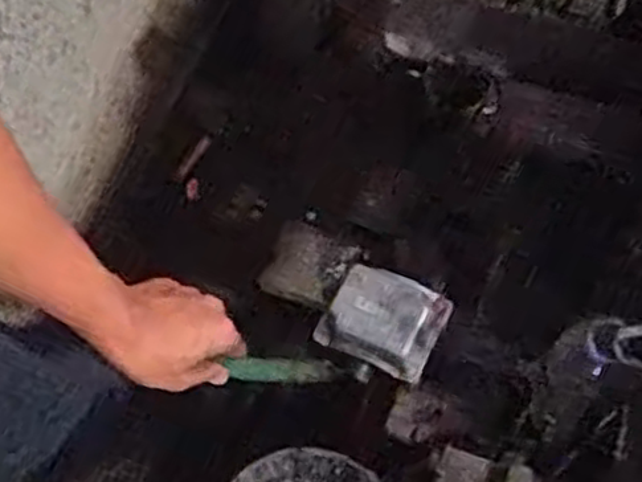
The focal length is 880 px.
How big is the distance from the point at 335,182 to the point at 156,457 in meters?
0.563

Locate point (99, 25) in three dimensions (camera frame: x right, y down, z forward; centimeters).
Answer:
(-32.4, -31.5, 128.9)

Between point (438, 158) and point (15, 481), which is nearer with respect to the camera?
point (15, 481)

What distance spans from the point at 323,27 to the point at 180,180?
384 millimetres

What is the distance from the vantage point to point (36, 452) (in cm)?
82.1

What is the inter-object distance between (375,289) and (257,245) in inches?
34.19

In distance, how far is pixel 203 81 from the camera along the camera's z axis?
1.550 m

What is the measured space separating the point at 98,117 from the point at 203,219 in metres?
0.261

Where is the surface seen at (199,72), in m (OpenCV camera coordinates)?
(-0.214, -0.297, 1.550)

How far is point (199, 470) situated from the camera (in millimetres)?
1220

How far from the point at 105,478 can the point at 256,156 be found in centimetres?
60.8

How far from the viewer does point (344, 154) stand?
60.68 inches

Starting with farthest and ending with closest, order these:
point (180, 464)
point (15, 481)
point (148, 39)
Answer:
1. point (148, 39)
2. point (180, 464)
3. point (15, 481)

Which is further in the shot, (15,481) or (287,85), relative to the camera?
(287,85)

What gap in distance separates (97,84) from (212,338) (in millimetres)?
818

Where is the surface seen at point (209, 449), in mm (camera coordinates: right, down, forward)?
(-154, 290, 1223)

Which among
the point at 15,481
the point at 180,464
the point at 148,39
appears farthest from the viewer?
the point at 148,39

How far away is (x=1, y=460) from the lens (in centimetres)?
76.5

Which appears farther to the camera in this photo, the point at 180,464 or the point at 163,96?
the point at 163,96

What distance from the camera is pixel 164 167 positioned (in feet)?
4.983

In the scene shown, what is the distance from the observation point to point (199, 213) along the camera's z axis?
151.8cm

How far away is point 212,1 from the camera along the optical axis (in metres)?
1.567

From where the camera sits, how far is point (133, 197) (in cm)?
149.4
